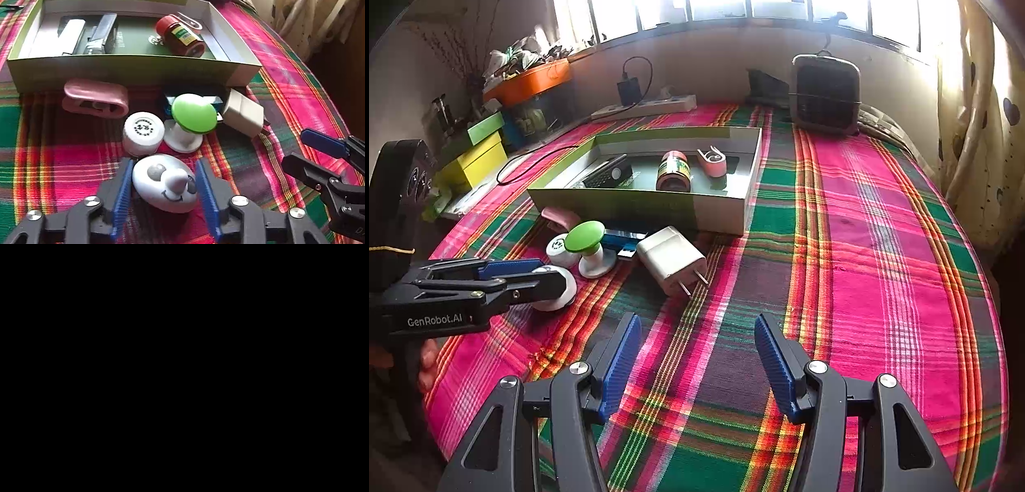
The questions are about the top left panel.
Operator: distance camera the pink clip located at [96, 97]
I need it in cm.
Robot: I'd say 12.7 cm.
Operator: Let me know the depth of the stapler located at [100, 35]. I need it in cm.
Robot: I'd say 15.8 cm.
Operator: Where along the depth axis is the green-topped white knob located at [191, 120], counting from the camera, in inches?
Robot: Roughly 5.0 in.
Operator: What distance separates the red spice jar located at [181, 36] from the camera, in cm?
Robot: It's about 19.0 cm away.
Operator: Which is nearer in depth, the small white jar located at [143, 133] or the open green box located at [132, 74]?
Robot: I'd say the small white jar.
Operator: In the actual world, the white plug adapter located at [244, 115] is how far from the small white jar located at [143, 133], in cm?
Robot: That's roughly 9.0 cm.
